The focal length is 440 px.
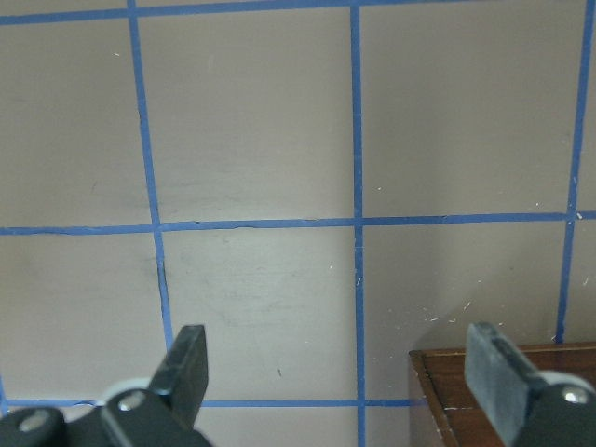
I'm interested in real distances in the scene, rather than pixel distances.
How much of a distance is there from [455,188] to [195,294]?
329mm

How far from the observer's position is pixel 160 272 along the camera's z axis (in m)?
0.523

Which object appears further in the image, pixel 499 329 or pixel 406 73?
pixel 499 329

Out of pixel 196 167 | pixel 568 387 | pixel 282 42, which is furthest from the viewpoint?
pixel 196 167

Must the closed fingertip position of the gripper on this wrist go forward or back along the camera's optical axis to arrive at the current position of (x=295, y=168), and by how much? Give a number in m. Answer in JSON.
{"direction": "forward", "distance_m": 0.331}

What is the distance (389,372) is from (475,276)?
0.516 ft

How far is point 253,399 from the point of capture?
21.74 inches

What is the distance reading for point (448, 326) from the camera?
0.520 metres

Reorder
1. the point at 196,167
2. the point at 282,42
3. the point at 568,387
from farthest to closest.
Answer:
the point at 196,167 > the point at 282,42 > the point at 568,387

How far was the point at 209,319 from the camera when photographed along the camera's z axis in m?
0.533

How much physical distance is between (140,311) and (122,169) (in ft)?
0.569

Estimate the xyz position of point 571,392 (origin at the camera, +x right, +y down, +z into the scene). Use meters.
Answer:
(0.060, 0.038, 0.097)

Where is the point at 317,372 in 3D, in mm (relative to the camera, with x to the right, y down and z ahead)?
(15, 185, 540)

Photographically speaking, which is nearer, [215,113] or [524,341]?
[215,113]

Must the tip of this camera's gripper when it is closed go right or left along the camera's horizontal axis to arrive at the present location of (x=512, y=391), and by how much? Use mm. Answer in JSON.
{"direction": "right", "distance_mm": 41}

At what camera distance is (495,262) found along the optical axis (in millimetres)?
501

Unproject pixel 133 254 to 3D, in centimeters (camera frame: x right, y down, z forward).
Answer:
(-20.5, 3.8, 52.0)

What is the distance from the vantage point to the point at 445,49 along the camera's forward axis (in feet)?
1.501

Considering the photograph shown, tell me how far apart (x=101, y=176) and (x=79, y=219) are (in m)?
0.060

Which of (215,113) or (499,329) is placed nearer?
(215,113)

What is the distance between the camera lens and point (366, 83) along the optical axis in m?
0.468

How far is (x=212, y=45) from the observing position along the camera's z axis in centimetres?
46.7

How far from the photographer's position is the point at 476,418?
1.330ft

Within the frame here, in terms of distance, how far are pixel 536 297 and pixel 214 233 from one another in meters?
0.384

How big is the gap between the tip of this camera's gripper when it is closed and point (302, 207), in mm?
344

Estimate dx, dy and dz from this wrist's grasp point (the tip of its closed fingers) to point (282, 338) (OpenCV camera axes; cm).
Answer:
(-3.9, 10.3, 37.4)

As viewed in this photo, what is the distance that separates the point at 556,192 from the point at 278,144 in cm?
31.3
